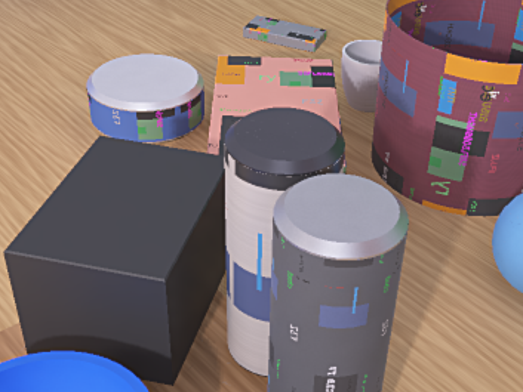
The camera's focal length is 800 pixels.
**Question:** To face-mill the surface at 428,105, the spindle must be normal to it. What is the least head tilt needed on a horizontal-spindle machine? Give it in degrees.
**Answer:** 1°

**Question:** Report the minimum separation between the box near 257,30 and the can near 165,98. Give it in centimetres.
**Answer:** 12 cm

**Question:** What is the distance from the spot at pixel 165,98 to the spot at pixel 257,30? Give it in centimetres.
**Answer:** 19 cm

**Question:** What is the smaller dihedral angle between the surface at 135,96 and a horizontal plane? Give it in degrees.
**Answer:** 2°

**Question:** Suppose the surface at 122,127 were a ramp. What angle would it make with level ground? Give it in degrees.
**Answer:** 90°

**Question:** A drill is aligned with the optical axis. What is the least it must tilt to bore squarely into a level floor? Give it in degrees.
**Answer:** 54°

